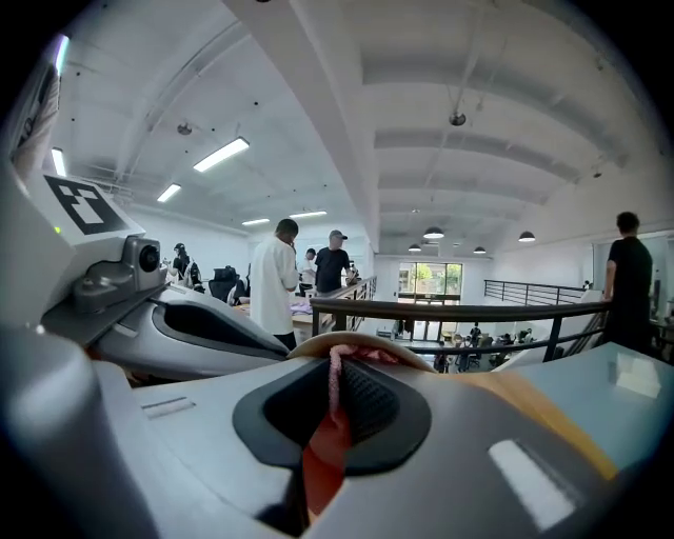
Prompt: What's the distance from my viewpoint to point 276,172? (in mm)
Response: 3708mm.

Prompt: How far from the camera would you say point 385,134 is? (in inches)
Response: 96.5in.

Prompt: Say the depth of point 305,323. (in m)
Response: 1.247m.

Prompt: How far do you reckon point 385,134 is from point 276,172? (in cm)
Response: 287.3cm.

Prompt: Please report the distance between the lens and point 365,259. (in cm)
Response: 583.7cm.

